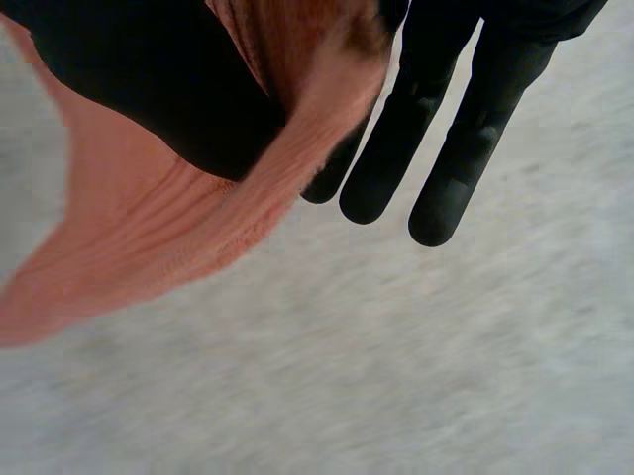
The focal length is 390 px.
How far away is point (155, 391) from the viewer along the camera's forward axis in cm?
48.6

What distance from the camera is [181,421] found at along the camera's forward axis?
0.491 m

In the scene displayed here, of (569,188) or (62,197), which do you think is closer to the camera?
(62,197)

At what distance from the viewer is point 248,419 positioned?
50.9 centimetres

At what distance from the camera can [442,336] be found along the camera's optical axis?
1.896 ft

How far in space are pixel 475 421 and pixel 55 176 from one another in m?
0.670

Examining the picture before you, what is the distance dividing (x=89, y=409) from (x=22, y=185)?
0.284m

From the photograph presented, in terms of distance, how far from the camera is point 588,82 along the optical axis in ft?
2.210

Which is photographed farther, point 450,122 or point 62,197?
point 450,122

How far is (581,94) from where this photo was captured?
669 mm

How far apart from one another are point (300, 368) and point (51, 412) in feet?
0.998

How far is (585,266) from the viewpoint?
2.116ft

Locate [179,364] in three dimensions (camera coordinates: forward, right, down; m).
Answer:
(0.495, -0.170, 0.166)

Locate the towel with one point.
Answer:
(149,227)

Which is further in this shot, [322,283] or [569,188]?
[569,188]

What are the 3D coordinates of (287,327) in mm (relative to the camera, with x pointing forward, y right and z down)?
(528, -35, 126)

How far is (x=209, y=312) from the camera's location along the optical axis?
507 millimetres

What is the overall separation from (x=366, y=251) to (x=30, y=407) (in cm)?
45.9
